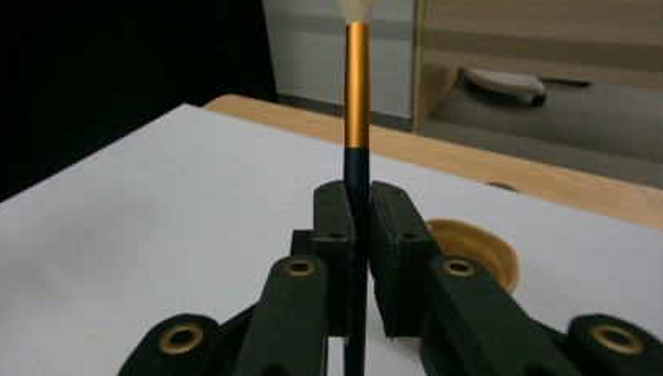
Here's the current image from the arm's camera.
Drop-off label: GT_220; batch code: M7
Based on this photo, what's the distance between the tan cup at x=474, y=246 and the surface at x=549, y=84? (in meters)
2.043 metres
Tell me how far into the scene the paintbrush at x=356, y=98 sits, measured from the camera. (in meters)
0.098 metres
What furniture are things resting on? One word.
Table
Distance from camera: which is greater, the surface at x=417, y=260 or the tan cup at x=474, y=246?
the tan cup at x=474, y=246
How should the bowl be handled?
Grip it gently by the rim and keep it level.
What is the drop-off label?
It's GT_220
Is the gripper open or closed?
Closed around an object
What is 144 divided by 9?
144 divided by 9 is 16.
